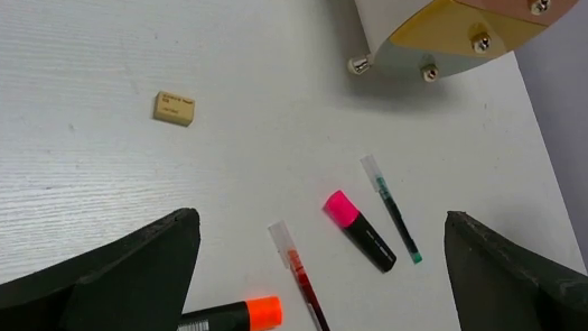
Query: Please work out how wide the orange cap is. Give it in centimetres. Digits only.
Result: 3.0
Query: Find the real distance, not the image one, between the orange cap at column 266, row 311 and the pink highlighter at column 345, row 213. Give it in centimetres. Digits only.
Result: 13.6
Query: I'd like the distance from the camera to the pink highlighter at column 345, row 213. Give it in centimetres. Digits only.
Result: 46.8
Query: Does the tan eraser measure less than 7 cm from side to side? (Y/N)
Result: Y.
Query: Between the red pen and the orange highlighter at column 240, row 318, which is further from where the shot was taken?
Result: red pen
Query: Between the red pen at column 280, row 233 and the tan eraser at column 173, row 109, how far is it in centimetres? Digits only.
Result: 15.2
